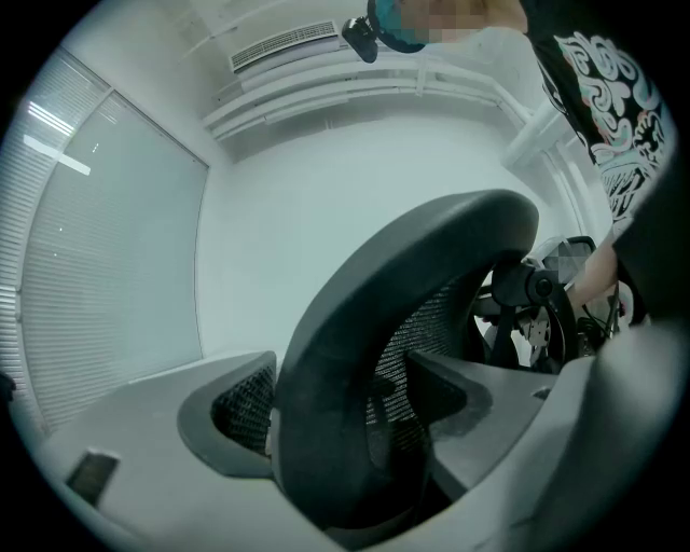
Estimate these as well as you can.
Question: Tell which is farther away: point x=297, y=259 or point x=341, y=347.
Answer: Comparing how far point x=297, y=259 and point x=341, y=347 are from the camera, the farther is point x=297, y=259.

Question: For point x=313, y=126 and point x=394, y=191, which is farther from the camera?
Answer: Checking point x=313, y=126 against point x=394, y=191, the farther from the camera turns out to be point x=313, y=126.

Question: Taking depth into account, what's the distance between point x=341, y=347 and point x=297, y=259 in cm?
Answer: In the real scene, point x=341, y=347 and point x=297, y=259 are separated by 111.9 centimetres, point to point.

